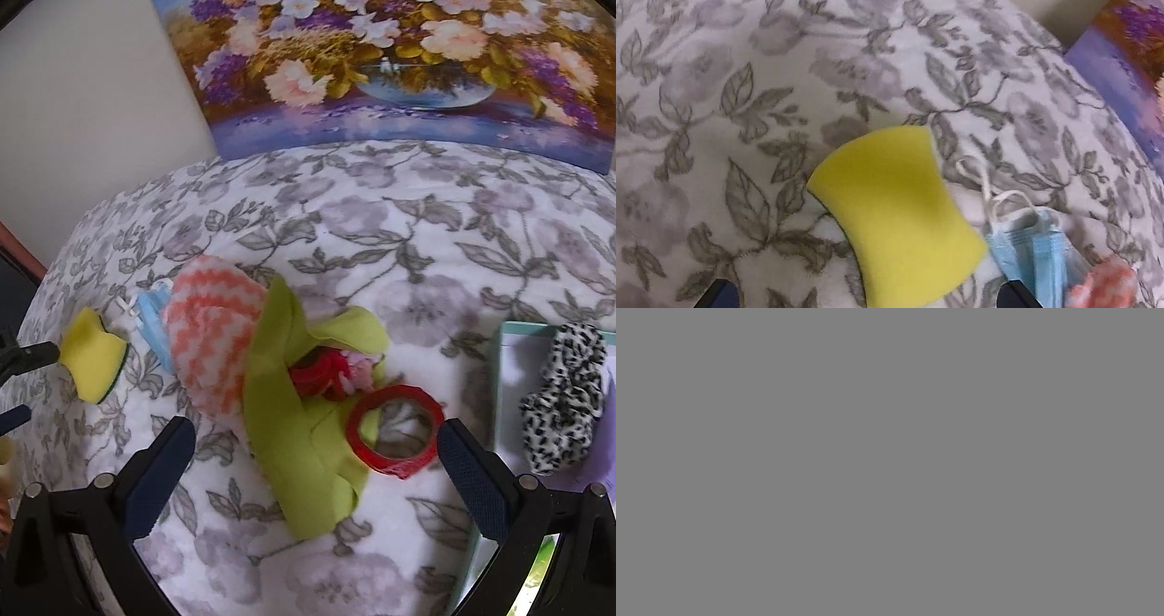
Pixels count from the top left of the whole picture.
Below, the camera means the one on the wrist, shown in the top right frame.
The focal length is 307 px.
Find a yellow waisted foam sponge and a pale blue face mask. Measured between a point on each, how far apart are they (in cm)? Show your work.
Yellow waisted foam sponge: at (897, 222), depth ≈ 16.0 cm
Pale blue face mask: at (1035, 251), depth ≈ 17.8 cm
Gap in the image plane ≈ 9.8 cm
Depth gap = 17.8 − 16.0 = 1.8 cm
Straight-line distance = √(gap in the image plane² + depth gap²) = √(9.8² + 1.8²) = 10.0 cm
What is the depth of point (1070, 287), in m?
0.168
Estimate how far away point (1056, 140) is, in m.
0.254
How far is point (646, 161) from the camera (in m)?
0.177
